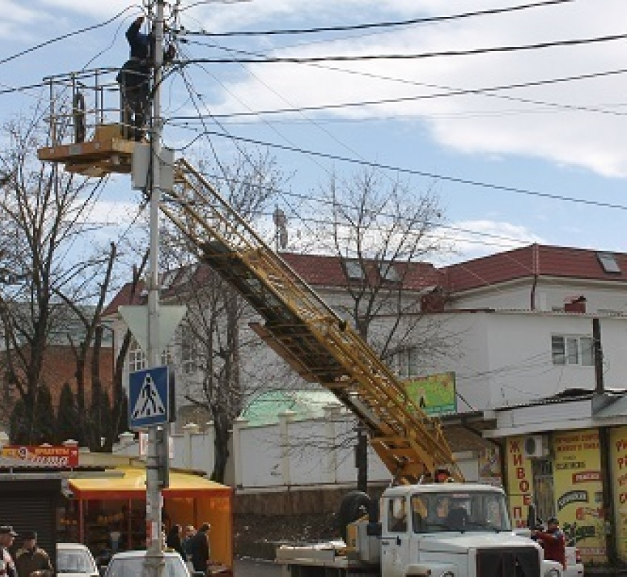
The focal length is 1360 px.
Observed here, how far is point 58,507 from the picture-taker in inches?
920

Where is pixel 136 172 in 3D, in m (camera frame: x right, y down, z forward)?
(-2.28, -1.50, 17.55)

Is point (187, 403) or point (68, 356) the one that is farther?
point (68, 356)

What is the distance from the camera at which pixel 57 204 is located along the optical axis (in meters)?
42.0

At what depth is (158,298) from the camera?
16609 mm

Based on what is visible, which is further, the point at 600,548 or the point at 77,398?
the point at 77,398

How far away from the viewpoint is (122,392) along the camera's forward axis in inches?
2092

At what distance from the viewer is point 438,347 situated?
43.7m

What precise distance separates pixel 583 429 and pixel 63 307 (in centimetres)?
2125

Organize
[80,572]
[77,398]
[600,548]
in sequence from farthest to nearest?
[77,398], [600,548], [80,572]

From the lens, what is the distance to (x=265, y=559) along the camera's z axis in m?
38.4

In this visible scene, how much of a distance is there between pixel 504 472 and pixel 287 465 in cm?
976

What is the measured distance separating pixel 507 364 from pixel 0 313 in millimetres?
16184

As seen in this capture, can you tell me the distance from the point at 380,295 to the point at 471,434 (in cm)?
977

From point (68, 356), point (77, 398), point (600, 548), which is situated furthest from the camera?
point (68, 356)

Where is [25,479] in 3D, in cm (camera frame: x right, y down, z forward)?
(-462, 306, 2177)

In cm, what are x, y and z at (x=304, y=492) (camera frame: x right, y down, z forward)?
(-28, 619, 4119)

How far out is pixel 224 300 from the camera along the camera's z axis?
43.5m

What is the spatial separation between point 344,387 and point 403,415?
1.11m

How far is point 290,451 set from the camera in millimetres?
41625

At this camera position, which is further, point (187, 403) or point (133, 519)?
point (187, 403)

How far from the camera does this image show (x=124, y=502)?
113 feet

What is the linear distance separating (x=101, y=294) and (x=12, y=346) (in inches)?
177
